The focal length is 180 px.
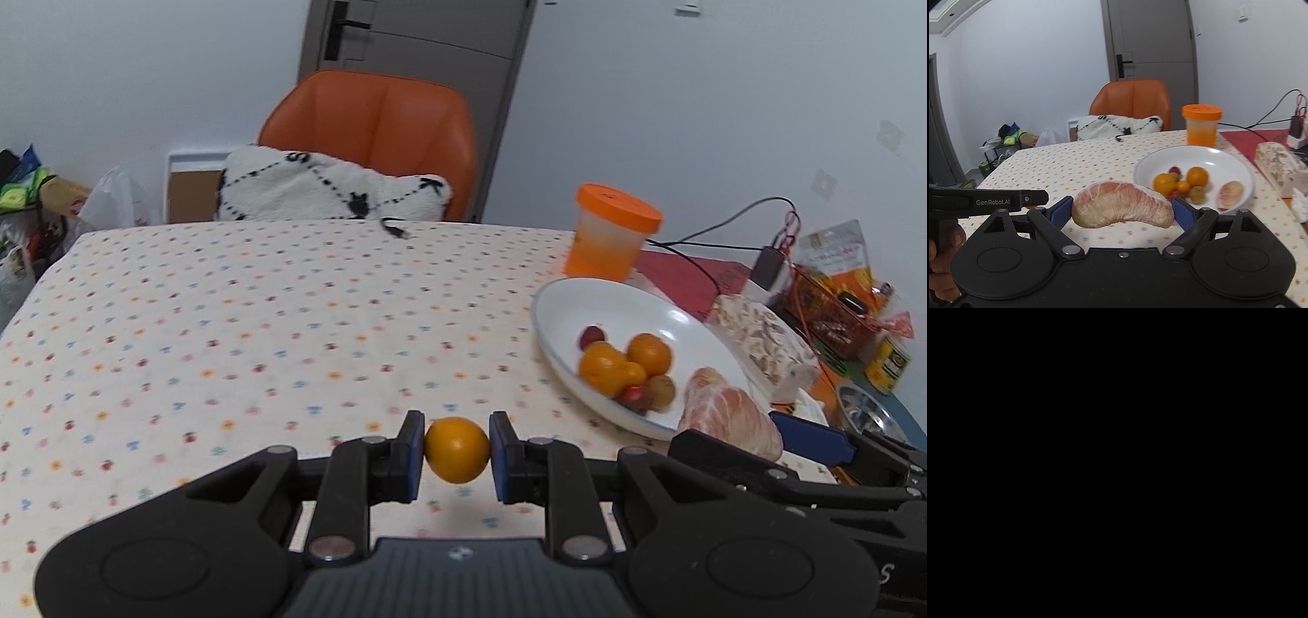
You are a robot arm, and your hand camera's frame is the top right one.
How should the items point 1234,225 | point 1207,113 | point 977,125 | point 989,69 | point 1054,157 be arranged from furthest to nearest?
point 977,125 > point 989,69 > point 1054,157 > point 1207,113 > point 1234,225

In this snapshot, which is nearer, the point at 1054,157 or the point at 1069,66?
the point at 1054,157

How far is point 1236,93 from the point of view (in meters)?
0.97

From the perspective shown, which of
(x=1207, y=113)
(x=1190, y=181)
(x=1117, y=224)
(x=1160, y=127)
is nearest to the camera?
(x=1117, y=224)

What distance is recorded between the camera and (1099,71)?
1521mm

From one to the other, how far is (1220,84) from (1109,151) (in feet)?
3.84

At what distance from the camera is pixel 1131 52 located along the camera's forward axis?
4.703 ft

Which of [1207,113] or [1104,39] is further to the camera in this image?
[1104,39]

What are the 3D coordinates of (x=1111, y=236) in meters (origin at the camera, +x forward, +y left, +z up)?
(0.221, 0.016, -0.107)

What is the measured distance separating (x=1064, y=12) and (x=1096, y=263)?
6.359ft

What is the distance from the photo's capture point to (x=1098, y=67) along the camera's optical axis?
1.51 meters

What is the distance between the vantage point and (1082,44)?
1399 millimetres

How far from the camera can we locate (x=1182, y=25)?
4.272 ft

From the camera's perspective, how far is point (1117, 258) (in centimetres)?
5.3

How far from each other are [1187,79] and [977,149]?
2728 millimetres

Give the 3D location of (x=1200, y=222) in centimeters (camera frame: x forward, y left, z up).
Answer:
(7.6, -3.7, -3.2)

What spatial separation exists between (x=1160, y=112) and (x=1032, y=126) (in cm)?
146.8

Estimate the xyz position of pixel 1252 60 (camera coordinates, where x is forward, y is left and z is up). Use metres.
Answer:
(0.700, -0.740, 0.553)

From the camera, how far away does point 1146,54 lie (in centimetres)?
144.7

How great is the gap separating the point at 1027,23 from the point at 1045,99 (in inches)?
35.19

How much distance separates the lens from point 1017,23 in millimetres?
1210

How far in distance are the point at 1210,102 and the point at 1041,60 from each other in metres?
1.65

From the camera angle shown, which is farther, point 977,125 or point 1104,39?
point 977,125
